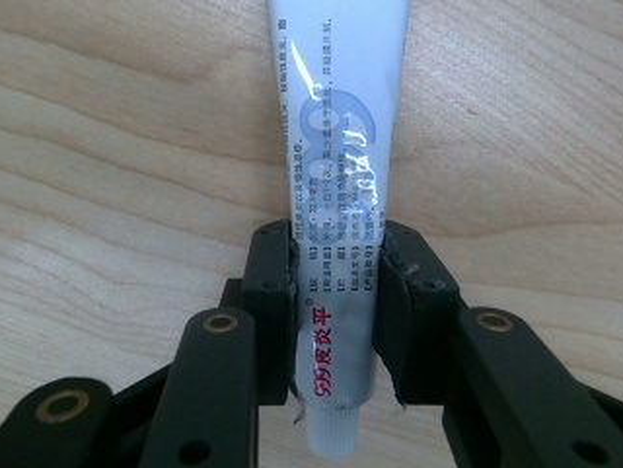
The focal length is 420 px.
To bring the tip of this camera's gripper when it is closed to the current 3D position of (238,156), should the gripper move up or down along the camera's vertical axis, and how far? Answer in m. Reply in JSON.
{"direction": "up", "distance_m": 0.025}

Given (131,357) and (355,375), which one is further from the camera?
(131,357)

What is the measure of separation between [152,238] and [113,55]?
1.69 inches

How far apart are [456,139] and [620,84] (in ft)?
0.130

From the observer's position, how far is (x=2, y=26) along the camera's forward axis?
0.292 feet

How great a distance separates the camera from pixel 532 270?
0.113 m

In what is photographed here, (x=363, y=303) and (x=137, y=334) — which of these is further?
(x=137, y=334)

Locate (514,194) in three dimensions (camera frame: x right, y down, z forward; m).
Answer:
(0.051, -0.010, 0.107)

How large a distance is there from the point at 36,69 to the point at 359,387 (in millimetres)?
99

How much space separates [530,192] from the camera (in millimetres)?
107

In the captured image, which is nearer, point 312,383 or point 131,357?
point 312,383

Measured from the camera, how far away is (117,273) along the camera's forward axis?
107mm

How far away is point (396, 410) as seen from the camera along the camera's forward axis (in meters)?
0.124

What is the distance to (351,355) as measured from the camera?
0.087 meters

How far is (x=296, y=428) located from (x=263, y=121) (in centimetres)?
8.7

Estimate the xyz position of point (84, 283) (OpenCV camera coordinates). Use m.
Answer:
(-0.059, 0.013, 0.107)

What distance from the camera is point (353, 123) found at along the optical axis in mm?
73

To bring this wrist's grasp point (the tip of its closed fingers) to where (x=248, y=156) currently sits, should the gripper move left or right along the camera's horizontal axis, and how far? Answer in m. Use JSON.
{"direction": "left", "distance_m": 0.021}

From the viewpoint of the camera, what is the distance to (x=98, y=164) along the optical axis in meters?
0.099

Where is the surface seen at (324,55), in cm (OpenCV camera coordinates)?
(0.2, -3.0, 7.0)

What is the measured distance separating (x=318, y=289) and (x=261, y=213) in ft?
0.101

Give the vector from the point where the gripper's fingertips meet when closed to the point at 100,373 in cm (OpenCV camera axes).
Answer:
(-6.4, 3.2, 0.3)

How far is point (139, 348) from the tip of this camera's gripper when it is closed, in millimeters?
58

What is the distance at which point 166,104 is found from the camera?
0.096 metres

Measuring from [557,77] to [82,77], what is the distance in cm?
10.9
